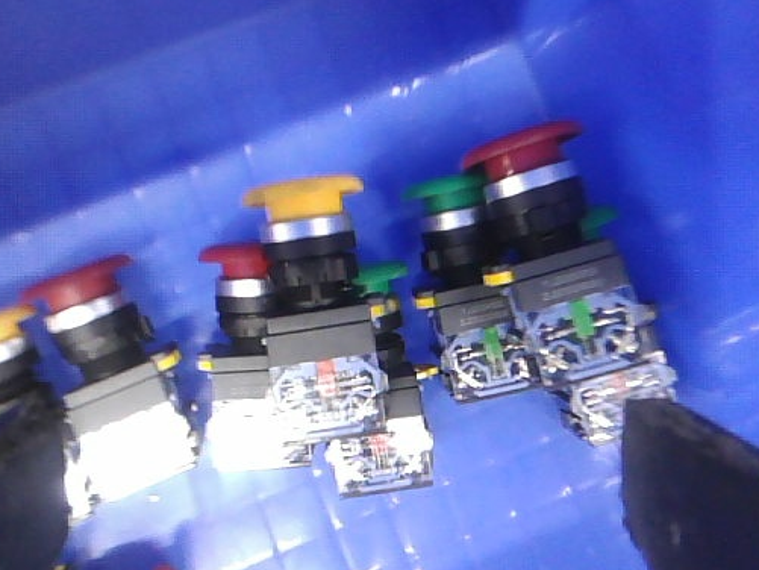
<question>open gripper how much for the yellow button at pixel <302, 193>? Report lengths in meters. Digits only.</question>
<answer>0.012</answer>
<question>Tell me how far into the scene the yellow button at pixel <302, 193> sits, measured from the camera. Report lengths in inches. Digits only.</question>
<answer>8.4</answer>
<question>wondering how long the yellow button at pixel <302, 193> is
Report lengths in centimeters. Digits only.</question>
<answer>3.3</answer>
